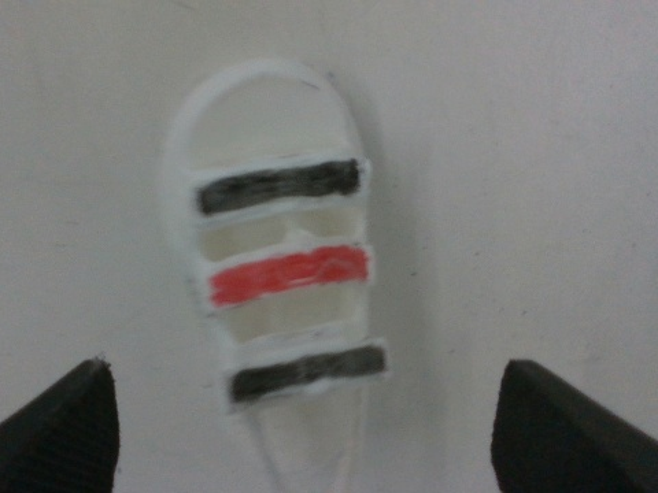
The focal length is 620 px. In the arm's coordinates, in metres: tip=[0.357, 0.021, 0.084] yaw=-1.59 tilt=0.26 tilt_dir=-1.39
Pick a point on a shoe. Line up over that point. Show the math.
Shoe: pixel (281, 281)
Going straight down, the gripper lands at: (269, 353)
Offset right in the image ≈ 0.004 m
Offset up in the image ≈ 0.016 m
Image right, in the arm's axes = (cos(yaw), sin(yaw)) = (cos(-1.59), sin(-1.59)) = (-0.019, -1.000)
Image up, in the arm's axes = (-sin(yaw), cos(yaw)) = (1.000, -0.019)
Move = offset right · image right + offset up · image up = 0.004 · (-0.019, -1.000) + 0.016 · (1.000, -0.019) = (0.016, -0.004) m
Target = tip + move = (0.357, 0.021) + (0.016, -0.004) = (0.373, 0.017) m
Distance to move = √(0.016² + (-0.004)²) = 0.016 m
Lined up before moving (within 0.02 m)? 0.016 < 0.02, so yes
